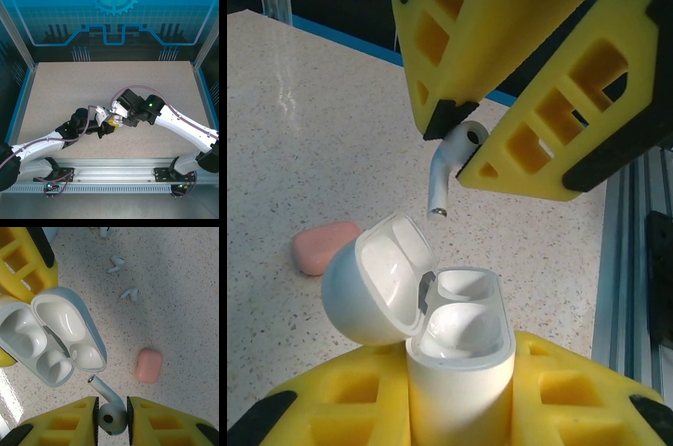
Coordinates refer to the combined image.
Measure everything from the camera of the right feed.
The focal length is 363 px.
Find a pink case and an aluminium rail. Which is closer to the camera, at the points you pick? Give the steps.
Pink case: pixel (324, 245), depth ≈ 30.5 cm
Aluminium rail: pixel (632, 279), depth ≈ 39.3 cm
Depths: 30.5 < 39.3
Answer: pink case
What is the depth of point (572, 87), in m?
0.069
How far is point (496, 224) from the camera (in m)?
0.399
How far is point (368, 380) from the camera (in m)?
0.067
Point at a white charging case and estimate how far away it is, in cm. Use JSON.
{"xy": [457, 367], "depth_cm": 6.1}
